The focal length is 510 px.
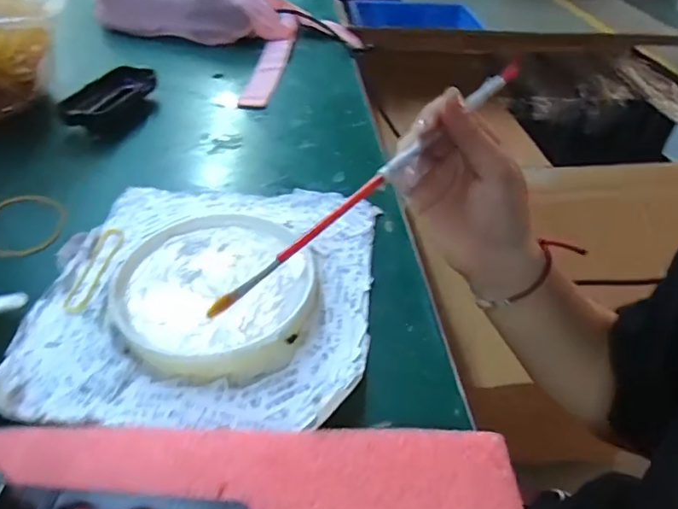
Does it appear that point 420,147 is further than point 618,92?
No

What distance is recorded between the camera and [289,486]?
23.9cm

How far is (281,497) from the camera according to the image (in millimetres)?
236

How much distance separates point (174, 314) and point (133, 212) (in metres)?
0.123

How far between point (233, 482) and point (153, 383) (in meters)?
0.076

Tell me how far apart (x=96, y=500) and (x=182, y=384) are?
67 mm

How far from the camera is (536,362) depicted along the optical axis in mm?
385

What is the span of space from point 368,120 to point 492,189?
0.768ft

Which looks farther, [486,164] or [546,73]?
[546,73]

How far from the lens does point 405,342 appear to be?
31.1cm

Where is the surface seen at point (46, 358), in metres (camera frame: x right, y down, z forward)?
(-0.161, 0.056, 0.294)

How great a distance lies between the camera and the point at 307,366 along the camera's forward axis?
294mm

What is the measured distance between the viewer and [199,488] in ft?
0.778

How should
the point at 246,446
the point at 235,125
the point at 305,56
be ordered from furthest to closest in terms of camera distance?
the point at 305,56, the point at 235,125, the point at 246,446

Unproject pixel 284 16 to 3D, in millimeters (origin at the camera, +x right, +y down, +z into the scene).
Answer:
(-73, -318, 662)

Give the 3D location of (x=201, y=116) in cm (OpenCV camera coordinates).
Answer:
(-14.1, -14.2, 52.0)

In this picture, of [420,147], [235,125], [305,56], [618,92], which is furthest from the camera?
[618,92]

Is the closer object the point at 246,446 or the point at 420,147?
the point at 246,446

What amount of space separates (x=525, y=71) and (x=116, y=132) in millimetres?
747

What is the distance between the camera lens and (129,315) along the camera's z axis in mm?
302

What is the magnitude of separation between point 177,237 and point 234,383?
0.391 feet

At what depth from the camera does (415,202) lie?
34.6cm

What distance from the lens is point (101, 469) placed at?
0.240m
